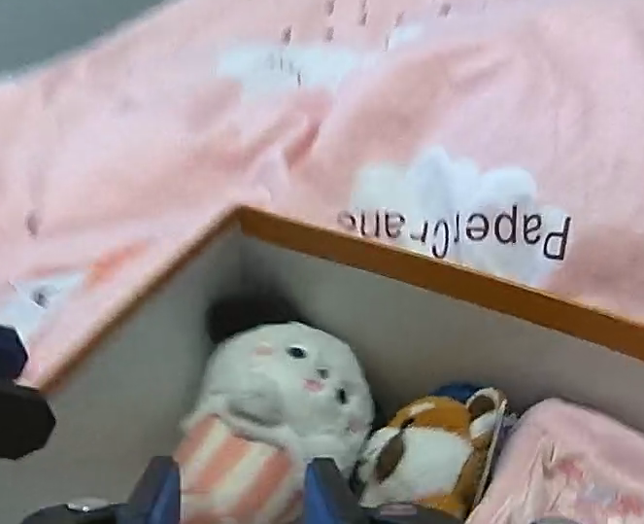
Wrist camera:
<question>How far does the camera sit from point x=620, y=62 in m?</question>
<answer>Maybe 0.447 m.</answer>
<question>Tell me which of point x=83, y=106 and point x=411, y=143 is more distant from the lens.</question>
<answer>Point x=83, y=106 lies farther out.</answer>
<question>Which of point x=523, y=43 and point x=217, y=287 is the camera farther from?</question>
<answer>That would be point x=523, y=43.</answer>
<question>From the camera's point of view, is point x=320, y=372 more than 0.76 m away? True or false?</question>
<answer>false</answer>
